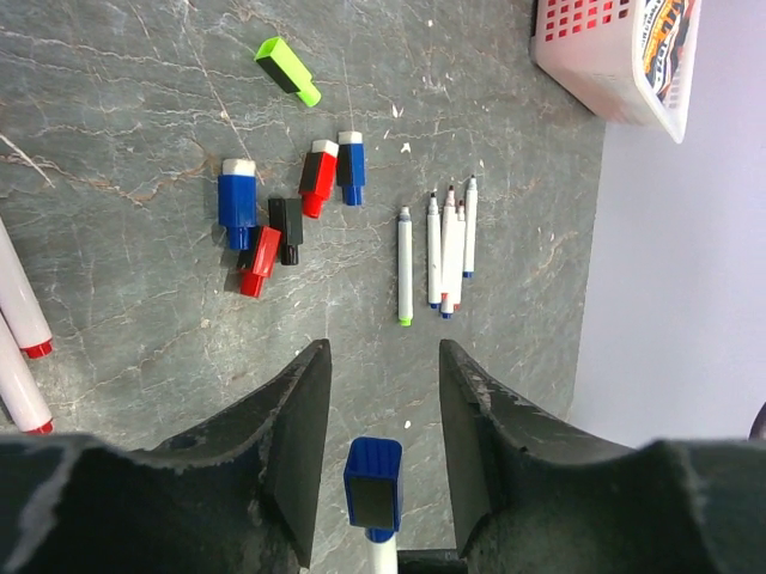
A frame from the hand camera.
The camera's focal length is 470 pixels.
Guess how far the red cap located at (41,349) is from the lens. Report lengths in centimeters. 15.5 cm.
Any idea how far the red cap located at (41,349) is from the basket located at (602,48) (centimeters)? 44.8 cm.
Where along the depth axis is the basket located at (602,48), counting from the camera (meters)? 0.399 m.
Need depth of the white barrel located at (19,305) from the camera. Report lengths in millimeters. 149 mm.
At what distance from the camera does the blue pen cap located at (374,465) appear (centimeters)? 11.1 cm.
